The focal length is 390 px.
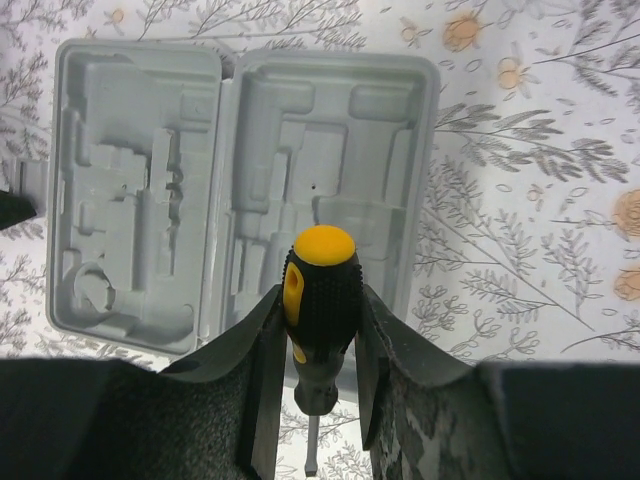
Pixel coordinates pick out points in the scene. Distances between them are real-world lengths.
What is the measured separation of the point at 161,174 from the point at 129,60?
85 millimetres

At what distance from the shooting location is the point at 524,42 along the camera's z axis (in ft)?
0.71

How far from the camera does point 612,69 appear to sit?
8.23 inches

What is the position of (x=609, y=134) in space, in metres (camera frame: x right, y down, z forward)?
(0.157, -0.060, 0.212)

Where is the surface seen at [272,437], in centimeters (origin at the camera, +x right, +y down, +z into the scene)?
(-1.3, 4.8, 9.7)

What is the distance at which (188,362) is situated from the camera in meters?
0.08

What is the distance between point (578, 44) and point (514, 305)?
0.15 m

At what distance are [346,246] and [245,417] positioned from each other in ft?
0.22

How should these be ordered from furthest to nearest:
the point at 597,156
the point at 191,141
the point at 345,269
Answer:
the point at 191,141
the point at 597,156
the point at 345,269

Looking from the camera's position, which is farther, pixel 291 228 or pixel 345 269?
pixel 291 228

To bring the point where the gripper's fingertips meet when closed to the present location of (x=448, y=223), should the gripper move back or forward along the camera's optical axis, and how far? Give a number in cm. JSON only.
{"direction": "forward", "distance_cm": 8.7}

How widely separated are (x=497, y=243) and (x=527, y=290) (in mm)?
33

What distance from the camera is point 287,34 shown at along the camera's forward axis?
0.25m

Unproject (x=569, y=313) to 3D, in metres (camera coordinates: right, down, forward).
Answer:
(0.143, 0.040, 0.225)

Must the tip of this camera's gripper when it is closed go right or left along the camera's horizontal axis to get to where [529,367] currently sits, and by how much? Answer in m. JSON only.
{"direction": "right", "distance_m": 0.018}

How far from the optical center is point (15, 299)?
1.045ft

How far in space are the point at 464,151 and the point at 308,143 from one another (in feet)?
0.31

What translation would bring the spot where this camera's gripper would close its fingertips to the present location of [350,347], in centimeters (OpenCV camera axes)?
(1.8, 4.9, 10.9)

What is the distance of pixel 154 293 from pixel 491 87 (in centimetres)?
26.3

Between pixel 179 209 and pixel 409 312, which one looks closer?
pixel 409 312

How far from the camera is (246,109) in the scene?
0.797ft

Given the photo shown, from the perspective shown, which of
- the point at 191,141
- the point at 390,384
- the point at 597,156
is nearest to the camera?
the point at 390,384

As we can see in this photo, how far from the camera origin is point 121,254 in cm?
27.3

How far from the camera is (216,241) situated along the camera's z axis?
0.26 m

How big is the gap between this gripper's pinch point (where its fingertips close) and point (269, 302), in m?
0.03

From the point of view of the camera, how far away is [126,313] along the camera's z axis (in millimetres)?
291

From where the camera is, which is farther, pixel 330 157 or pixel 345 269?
pixel 330 157
